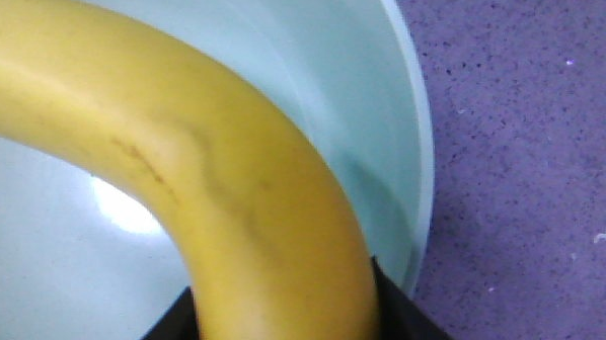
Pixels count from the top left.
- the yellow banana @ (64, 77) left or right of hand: Left
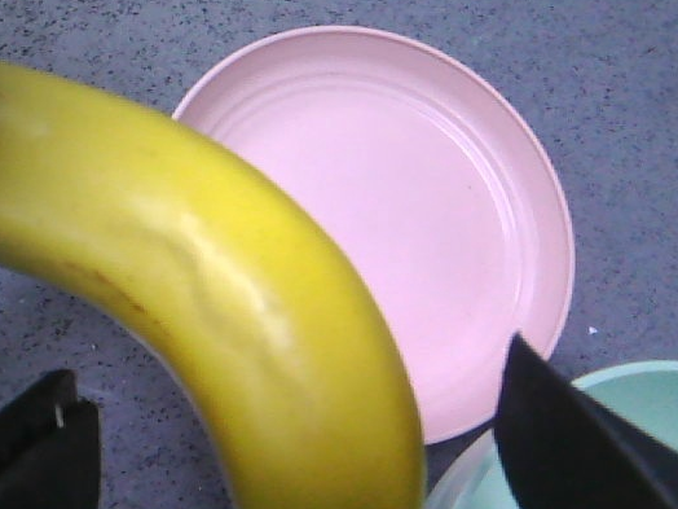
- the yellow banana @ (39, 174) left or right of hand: Left
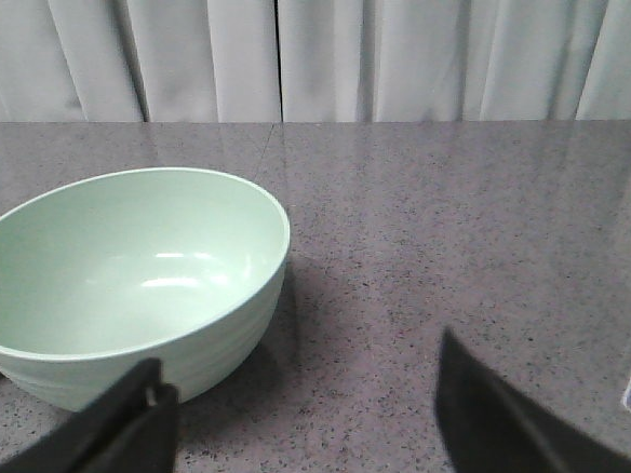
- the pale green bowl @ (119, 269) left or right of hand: Left
